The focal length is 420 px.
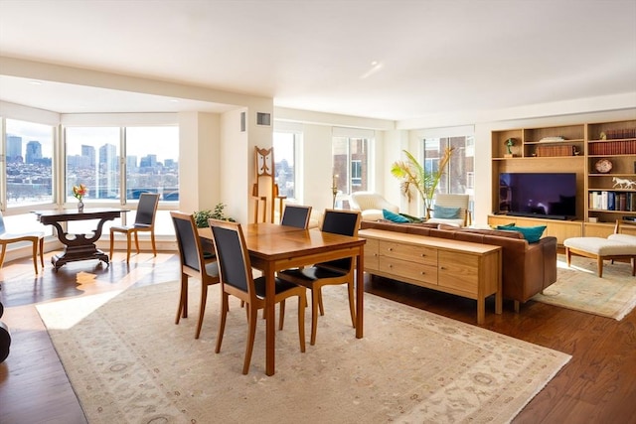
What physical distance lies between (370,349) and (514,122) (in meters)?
6.30

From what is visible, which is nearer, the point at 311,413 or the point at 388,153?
the point at 311,413

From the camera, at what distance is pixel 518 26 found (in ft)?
11.2

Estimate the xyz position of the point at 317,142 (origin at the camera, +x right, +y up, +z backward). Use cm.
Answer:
(-1, 139, -830)

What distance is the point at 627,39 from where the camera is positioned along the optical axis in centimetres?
371

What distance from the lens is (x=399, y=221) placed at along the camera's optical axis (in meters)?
4.81

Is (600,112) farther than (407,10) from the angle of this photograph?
Yes

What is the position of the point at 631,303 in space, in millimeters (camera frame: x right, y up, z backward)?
(2981, -869, -3955)

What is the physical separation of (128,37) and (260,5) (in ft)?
4.72

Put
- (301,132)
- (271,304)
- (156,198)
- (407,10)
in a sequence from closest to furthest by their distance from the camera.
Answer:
(271,304), (407,10), (156,198), (301,132)

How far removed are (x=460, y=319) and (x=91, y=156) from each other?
20.5ft

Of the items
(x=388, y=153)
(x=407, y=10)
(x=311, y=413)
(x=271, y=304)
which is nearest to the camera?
(x=311, y=413)

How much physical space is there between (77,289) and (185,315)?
1713mm

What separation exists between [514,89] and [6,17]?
5.87m

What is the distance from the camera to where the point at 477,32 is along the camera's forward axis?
354 centimetres

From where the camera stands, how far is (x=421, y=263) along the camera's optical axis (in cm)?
388

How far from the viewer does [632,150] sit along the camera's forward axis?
6.14 metres

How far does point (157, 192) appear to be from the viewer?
22.9ft

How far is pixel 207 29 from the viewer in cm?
348

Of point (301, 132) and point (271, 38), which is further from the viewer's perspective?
point (301, 132)

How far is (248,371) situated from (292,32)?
271cm

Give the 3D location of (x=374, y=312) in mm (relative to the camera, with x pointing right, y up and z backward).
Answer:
(497, -889, -3686)

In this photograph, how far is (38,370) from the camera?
2.61 m
